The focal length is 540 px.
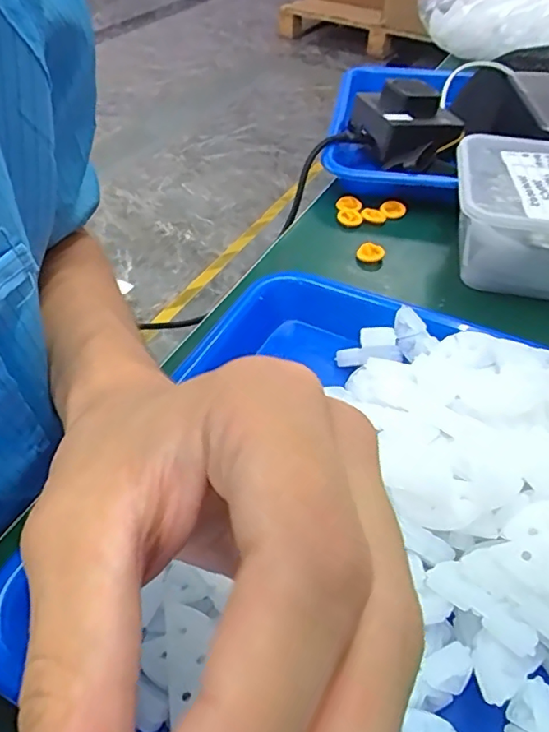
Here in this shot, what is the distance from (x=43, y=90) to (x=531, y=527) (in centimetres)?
24.6

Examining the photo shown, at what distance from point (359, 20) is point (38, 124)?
2.778m

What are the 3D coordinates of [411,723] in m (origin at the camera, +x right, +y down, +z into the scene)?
(0.046, 0.119, 0.179)

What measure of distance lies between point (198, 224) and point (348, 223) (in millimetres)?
1284

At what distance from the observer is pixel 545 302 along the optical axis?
361mm

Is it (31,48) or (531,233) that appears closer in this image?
(31,48)

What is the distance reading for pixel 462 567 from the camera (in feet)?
0.638

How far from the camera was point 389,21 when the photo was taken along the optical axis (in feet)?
7.641

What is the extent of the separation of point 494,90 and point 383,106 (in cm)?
16.8

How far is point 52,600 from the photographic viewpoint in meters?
0.096

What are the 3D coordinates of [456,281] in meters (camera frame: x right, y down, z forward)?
(0.127, -0.059, 0.376)

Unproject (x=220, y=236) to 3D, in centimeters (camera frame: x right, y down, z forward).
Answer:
(-15.8, -38.0, 157.8)

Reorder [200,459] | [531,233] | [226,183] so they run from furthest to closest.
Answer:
[226,183] → [531,233] → [200,459]

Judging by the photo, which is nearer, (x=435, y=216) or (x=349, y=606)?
(x=349, y=606)

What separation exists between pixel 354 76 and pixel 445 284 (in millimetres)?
322

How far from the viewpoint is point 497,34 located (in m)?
0.624

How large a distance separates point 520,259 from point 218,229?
1.337m

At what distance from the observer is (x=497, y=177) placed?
0.372 metres

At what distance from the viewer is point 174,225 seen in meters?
1.611

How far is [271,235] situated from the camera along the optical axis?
1.598m

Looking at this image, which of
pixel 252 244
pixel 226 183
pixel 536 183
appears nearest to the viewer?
pixel 536 183

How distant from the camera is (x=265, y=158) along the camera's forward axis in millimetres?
1923

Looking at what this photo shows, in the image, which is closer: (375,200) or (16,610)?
(16,610)
